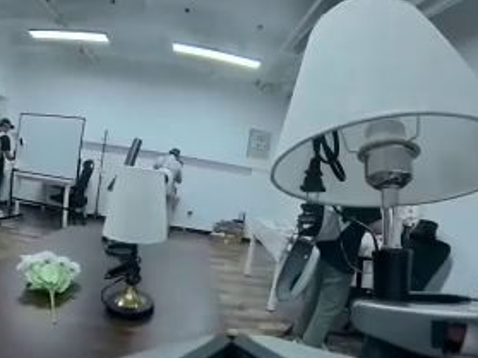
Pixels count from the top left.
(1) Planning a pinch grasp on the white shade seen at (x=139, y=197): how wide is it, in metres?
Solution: ~0.131 m
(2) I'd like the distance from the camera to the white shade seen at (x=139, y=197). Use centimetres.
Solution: ~55.5 cm
